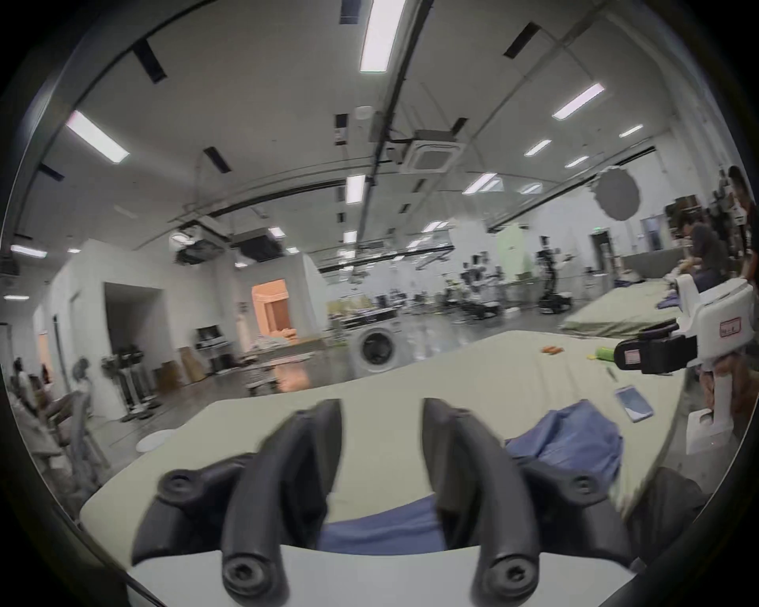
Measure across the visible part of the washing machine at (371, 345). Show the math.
Actual size ≈ 63.2 cm
Endpoints: (349, 352), (405, 336)
Size in pixels = √((405 − 349)² + (352 − 336)²) = 58 px
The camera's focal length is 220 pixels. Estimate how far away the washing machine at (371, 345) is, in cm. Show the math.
Depth = focal length × actual size / size in pixels = 220 × 63.2 / 58 = 239.7 cm
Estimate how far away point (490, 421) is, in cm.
51.6
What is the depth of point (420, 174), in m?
7.536
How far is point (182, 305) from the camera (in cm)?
429.5
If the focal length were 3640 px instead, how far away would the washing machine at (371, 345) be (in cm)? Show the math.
Depth = focal length × actual size / size in pixels = 3640 × 63.2 / 58 = 3966.3 cm
